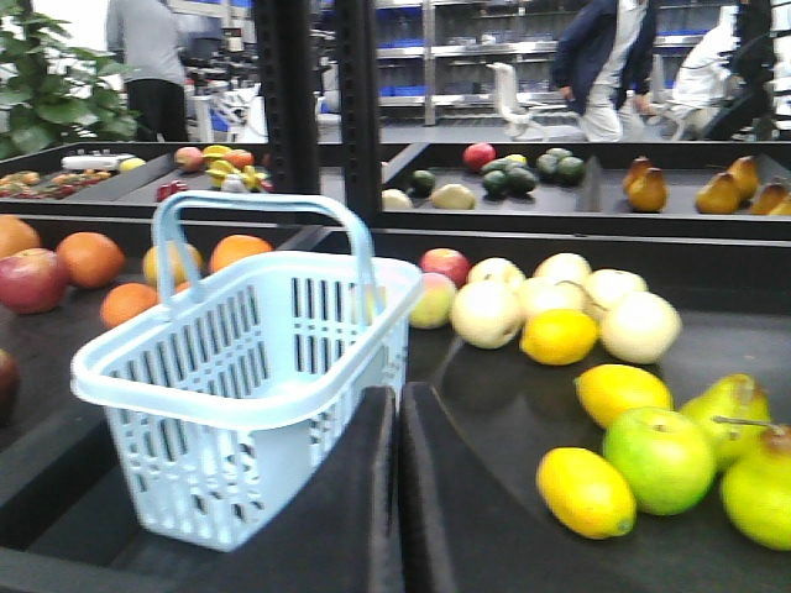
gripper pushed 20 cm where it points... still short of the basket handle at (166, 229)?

Yep.

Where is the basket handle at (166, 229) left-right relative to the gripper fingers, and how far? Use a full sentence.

Compared with the fingertips, the basket handle at (166, 229) sits off to the side by 0.184 m left.

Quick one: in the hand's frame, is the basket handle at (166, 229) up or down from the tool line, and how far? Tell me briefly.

Go 0.074 m down.

